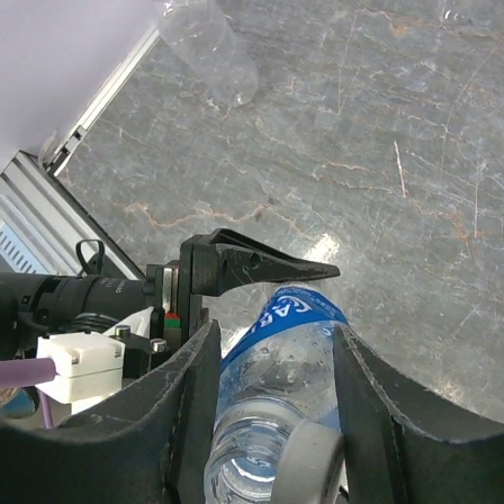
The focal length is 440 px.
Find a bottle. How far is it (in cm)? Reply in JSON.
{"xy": [192, 27], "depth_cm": 42.3}
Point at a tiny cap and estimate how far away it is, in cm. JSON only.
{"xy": [305, 486], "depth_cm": 10.8}
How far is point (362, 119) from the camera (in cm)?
52.4
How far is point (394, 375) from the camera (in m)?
0.096
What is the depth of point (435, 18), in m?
0.510
